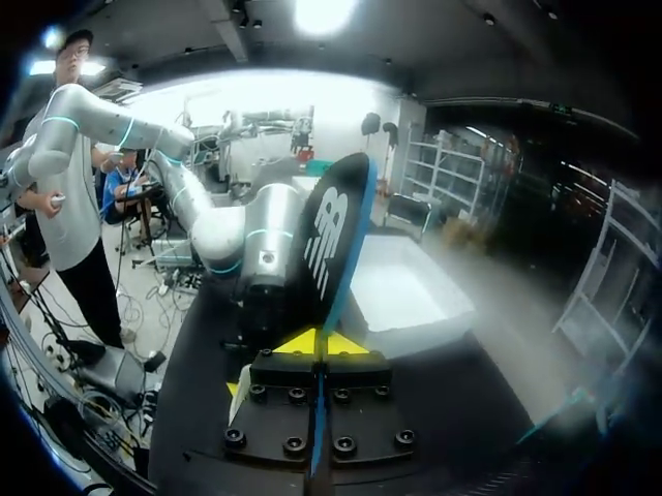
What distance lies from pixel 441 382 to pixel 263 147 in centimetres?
432.9

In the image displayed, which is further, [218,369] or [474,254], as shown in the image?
[474,254]

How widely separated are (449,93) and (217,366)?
5.039m

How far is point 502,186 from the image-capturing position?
2.388 meters

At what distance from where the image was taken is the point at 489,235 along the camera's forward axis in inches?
108.39

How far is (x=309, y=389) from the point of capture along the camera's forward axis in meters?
0.072

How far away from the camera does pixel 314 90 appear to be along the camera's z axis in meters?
3.590

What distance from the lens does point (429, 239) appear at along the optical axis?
3.044 meters

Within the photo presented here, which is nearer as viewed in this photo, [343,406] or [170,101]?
[343,406]

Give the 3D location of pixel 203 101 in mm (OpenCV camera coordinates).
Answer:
(-1141, -1407, 1463)

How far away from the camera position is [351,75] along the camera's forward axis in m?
3.490

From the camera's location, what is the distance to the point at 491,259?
2645mm

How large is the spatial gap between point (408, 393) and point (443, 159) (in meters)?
4.291

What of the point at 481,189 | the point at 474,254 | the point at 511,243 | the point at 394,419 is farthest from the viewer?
the point at 511,243

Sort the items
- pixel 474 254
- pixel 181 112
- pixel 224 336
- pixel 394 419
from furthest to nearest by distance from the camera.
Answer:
pixel 474 254, pixel 181 112, pixel 224 336, pixel 394 419

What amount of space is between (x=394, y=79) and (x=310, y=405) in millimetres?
5429

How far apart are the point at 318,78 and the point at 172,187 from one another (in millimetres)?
4556

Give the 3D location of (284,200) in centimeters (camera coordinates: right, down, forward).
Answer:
(-7.2, -9.1, 38.5)

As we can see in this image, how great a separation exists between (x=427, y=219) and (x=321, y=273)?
5.114 feet

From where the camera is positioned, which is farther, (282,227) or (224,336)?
(224,336)

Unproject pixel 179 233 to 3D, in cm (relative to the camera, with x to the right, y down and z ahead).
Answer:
(-129.5, -16.0, 164.0)

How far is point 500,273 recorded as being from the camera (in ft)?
7.591

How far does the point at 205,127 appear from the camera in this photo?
1346mm
